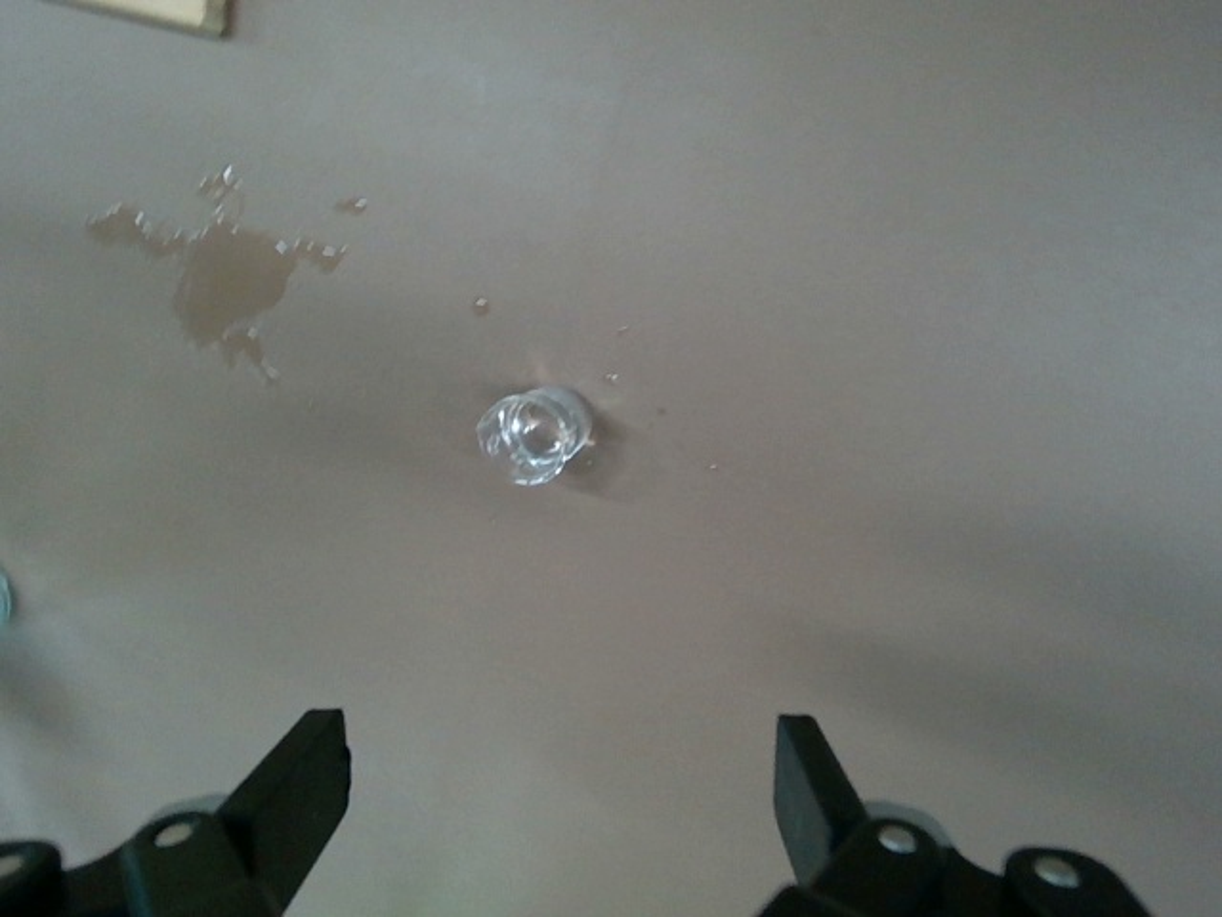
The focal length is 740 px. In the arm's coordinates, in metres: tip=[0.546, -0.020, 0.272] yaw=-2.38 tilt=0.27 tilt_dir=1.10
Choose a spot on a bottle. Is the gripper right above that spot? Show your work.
Bottle: pixel (531, 430)
Going straight down, the gripper lands at: (713, 469)
Gap right in the picture ≈ -0.107 m
Gap up in the picture ≈ 0.020 m
Picture right, in the arm's axes = (cos(yaw), sin(yaw)) = (cos(-2.38), sin(-2.38)) = (-0.724, -0.690)
Picture up, in the arm's axes = (-sin(yaw), cos(yaw)) = (0.690, -0.724)
Move = gap right × picture right + gap up × picture up = -0.107 × (-0.724, -0.690) + 0.020 × (0.690, -0.724) = (0.091, 0.059) m
Target = tip + move = (0.546, -0.020) + (0.091, 0.059) = (0.637, 0.039) m
Distance to move = √(0.091² + 0.059²) = 0.108 m
Lined up (within 0.02 m)? 0.108 ≥ 0.02, so no
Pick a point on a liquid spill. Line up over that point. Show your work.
Liquid spill: pixel (239, 268)
Going straight down, the gripper lands at: (713, 469)
Gap right in the picture ≈ -0.308 m
Gap up in the picture ≈ 0.119 m
Picture right, in the arm's axes = (cos(yaw), sin(yaw)) = (cos(-2.38), sin(-2.38)) = (-0.724, -0.690)
Picture up, in the arm's axes = (-sin(yaw), cos(yaw)) = (0.690, -0.724)
Move = gap right × picture right + gap up × picture up = -0.308 × (-0.724, -0.690) + 0.119 × (0.690, -0.724) = (0.305, 0.126) m
Target = tip + move = (0.546, -0.020) + (0.305, 0.126) = (0.851, 0.106) m
Distance to move = √(0.305² + 0.126²) = 0.330 m
Already lined up (within 0.02 m)? 0.330 ≥ 0.02, so no
